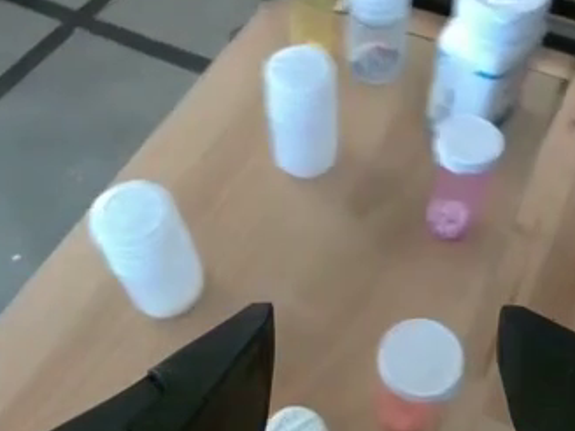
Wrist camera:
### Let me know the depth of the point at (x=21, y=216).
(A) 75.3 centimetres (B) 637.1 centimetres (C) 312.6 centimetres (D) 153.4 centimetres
(D)

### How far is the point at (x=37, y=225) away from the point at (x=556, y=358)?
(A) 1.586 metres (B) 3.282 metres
(A)

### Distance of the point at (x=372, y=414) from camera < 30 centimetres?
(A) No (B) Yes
(B)

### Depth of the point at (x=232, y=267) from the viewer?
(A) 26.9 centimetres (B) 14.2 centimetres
(A)

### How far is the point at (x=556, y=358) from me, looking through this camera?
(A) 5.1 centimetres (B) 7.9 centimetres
(B)

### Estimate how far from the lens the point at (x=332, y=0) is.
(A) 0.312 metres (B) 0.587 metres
(A)

